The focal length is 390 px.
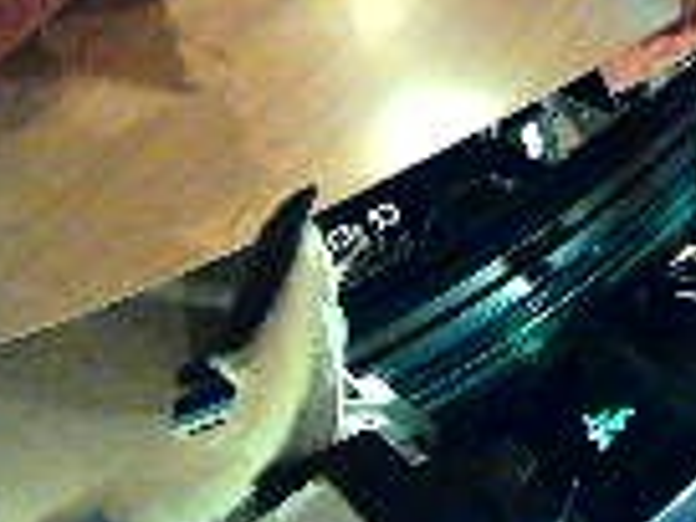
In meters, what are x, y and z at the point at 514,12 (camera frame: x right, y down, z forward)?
(0.048, -0.070, 0.090)

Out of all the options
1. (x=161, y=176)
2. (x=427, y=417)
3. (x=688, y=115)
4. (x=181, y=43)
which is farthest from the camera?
(x=427, y=417)

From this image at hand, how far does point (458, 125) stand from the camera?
0.110 metres

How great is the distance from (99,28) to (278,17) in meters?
0.045

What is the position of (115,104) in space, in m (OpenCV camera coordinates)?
(-0.060, -0.033, 0.087)

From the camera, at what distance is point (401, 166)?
11.5 centimetres

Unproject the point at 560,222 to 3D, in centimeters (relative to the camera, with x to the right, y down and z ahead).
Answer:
(13.6, -1.7, 23.4)

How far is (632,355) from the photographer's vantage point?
27.7 centimetres

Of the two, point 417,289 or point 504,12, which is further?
point 417,289

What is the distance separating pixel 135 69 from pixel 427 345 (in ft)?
0.768

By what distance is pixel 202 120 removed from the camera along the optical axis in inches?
3.71

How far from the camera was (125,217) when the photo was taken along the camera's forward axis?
0.108m

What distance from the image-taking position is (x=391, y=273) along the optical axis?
0.866 feet

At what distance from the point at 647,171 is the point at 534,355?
0.182m

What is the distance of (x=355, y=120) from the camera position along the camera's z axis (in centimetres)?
10.2

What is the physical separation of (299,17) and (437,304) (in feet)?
0.642

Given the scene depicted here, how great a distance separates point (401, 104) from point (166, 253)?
0.082 meters

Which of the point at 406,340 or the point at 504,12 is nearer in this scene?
the point at 504,12

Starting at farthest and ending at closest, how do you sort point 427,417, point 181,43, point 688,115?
point 427,417 → point 688,115 → point 181,43

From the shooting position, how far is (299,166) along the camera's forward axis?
10.8 cm

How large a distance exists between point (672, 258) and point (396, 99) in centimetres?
39.7

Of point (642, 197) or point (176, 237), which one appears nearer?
point (176, 237)

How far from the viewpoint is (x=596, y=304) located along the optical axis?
12.51 inches
